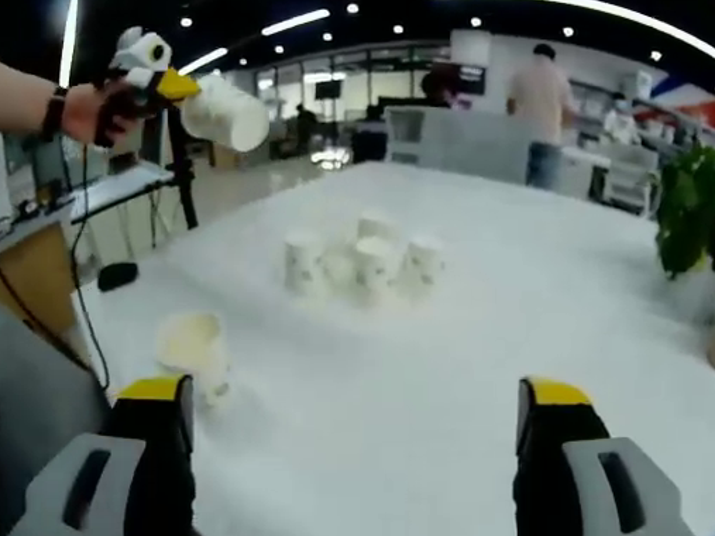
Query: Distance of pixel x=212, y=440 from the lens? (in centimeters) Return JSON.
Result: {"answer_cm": 22.1}
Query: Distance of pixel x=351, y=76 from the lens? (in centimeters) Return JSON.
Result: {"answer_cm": 501.1}
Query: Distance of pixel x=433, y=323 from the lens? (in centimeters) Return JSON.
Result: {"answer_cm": 36.7}
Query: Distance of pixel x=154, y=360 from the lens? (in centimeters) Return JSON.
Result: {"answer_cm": 30.0}
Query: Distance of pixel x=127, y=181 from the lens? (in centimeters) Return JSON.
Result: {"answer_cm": 58.1}
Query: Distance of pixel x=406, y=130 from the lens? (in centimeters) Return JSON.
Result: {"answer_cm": 207.3}
